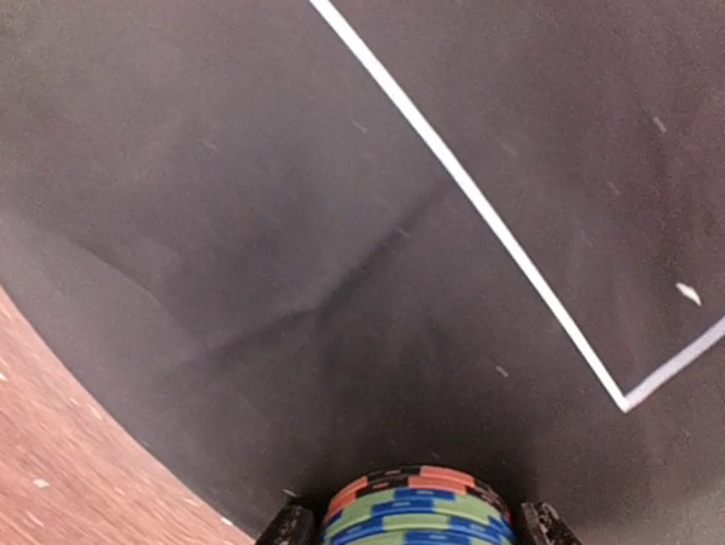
**Guess how far the black mat at [221, 170] is from the lens. (Unit: m)**
0.072 metres

**Tell me the distance from the viewpoint to the point at [688, 125]. (Unit: m)**
0.068 metres

**What depth would a depth sensor at the camera report for the point at [549, 297] (m)?**
0.077 metres

**Measure the straight-line distance from the point at [537, 94] to the point at [539, 175]. (Unit: m)**
0.012 metres

